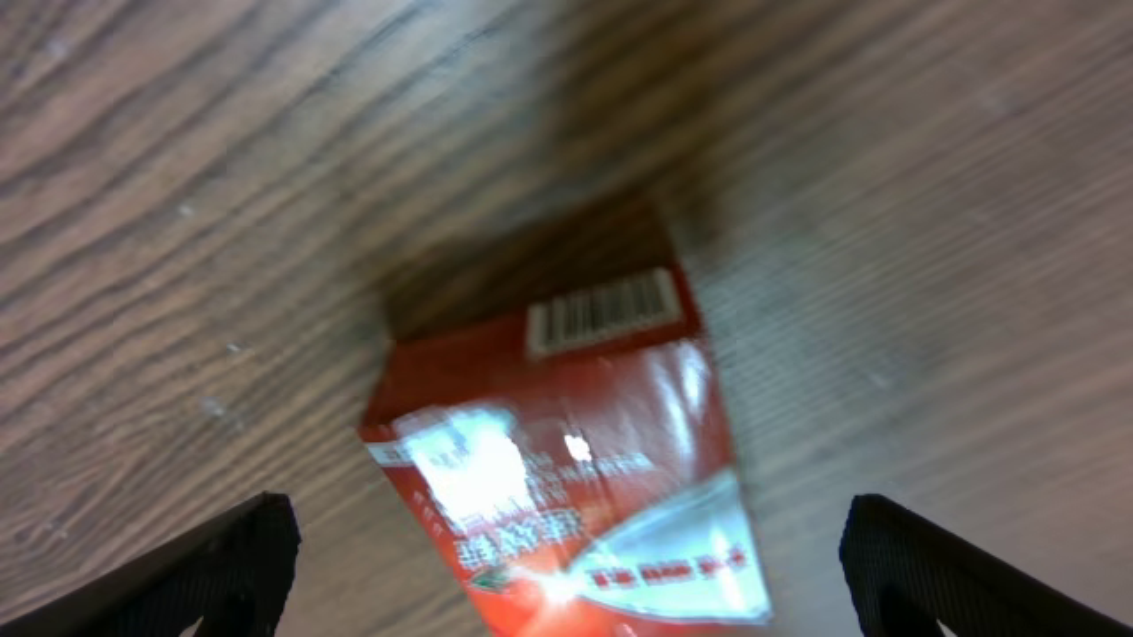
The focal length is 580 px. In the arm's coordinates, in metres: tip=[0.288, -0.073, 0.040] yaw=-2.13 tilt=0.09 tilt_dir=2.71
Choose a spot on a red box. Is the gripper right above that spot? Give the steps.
Red box: at (544, 430)
Going straight down, the gripper lands at: (560, 469)
Offset right in the picture ≈ -0.003 m
Offset up in the picture ≈ 0.009 m
Picture right, in the arm's axes = (cos(yaw), sin(yaw)) = (cos(-2.13), sin(-2.13)) = (-0.531, -0.848)
Picture up, in the arm's axes = (-sin(yaw), cos(yaw)) = (0.848, -0.531)
Move = offset right · picture right + offset up · picture up = -0.003 · (-0.531, -0.848) + 0.009 · (0.848, -0.531) = (0.009, -0.002) m
Goal = tip + move = (0.288, -0.073) + (0.009, -0.002) = (0.297, -0.075) m
Distance to move = √(0.009² + (-0.002)²) = 0.009 m
Lined up (within 0.02 m)? 0.009 < 0.02, so yes
